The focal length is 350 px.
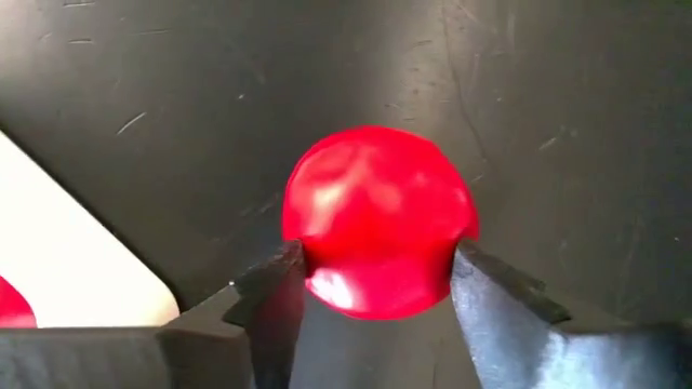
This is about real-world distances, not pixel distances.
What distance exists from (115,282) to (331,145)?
0.344ft

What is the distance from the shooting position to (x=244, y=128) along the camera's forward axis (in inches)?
5.62

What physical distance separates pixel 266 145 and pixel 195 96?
0.115 feet

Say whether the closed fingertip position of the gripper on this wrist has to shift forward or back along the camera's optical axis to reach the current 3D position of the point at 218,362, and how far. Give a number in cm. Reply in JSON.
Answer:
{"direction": "back", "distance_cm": 6.4}

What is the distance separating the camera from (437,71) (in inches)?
5.41

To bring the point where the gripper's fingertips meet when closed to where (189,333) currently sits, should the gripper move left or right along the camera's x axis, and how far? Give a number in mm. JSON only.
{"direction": "left", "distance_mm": 28}

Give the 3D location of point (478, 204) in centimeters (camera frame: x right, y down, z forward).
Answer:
(5.3, 0.3, 14.4)

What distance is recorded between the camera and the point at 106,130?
145 mm

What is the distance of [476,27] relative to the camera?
13.5cm

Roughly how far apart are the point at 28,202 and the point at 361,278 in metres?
0.134

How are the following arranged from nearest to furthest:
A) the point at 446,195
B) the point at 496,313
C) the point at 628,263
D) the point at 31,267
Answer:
the point at 496,313
the point at 446,195
the point at 31,267
the point at 628,263

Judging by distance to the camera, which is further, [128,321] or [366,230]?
[128,321]

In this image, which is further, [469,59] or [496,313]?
[469,59]

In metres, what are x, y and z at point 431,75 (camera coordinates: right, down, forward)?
(0.033, -0.048, 0.138)

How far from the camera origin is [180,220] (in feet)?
0.487

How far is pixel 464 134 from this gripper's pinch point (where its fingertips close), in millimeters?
65

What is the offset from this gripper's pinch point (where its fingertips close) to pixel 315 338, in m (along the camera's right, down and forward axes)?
(-0.025, 0.043, 0.045)

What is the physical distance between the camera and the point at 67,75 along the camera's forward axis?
0.466 feet

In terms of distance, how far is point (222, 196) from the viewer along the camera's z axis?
0.481 feet

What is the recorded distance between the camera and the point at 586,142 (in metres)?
0.139

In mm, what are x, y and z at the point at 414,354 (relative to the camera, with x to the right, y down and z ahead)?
(29, 69, 153)

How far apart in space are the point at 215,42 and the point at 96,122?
0.060m

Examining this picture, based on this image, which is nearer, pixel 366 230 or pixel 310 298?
pixel 366 230

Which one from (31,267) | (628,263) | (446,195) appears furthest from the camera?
(628,263)

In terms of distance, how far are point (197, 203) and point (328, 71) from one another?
77 mm

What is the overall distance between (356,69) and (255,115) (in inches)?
1.74

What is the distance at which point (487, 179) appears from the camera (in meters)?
0.142
